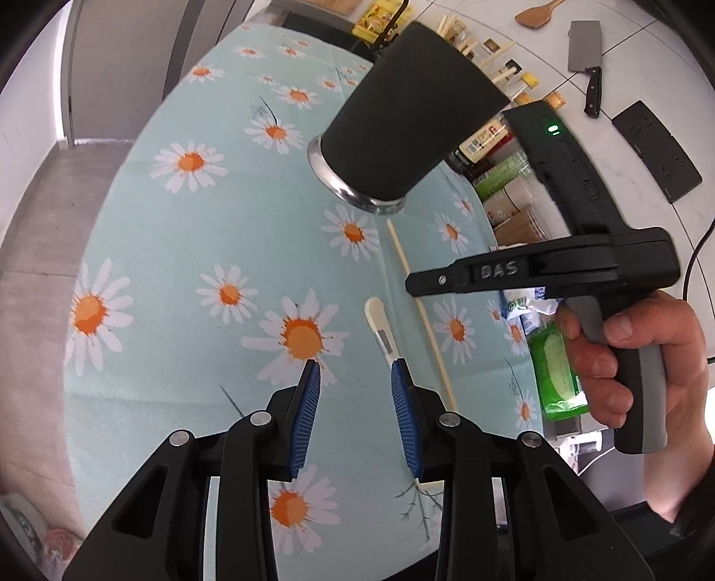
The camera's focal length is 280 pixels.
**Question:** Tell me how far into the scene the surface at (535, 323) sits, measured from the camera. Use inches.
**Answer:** 13.2 in

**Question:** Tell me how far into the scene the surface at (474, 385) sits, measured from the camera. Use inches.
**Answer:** 9.5 in

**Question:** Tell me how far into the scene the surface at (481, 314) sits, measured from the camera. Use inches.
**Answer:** 11.5 in

